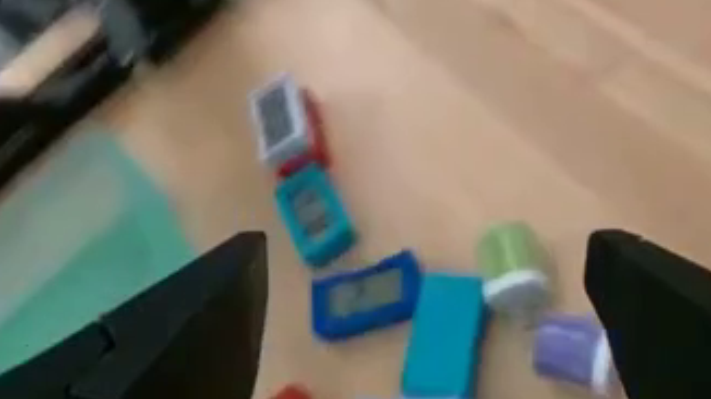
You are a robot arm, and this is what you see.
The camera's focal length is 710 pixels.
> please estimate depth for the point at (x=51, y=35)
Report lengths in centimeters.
75.9 cm
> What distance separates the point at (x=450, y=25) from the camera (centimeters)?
49.0 cm
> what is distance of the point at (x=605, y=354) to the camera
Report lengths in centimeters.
30.4 cm
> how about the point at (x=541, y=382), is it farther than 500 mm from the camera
no
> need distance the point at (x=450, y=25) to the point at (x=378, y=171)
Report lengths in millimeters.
122 mm
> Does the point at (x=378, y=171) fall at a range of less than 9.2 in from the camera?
no
